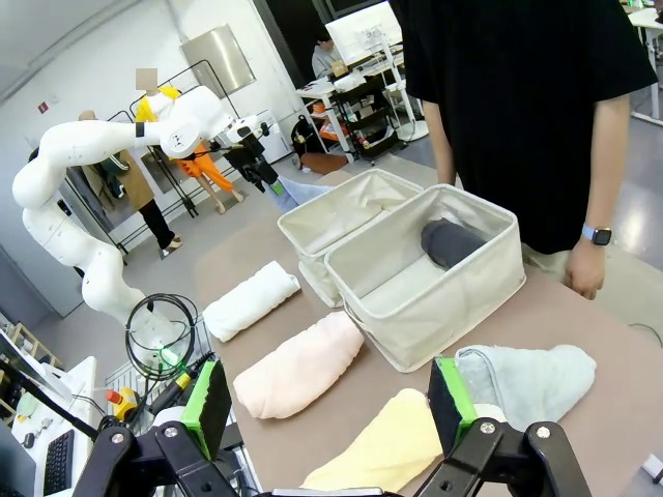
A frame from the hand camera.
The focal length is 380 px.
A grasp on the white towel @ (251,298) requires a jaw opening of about 88 mm.
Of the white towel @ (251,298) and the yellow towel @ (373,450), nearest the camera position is the yellow towel.
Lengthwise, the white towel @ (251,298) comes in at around 219 mm.
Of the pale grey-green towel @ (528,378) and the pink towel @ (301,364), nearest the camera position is the pale grey-green towel.
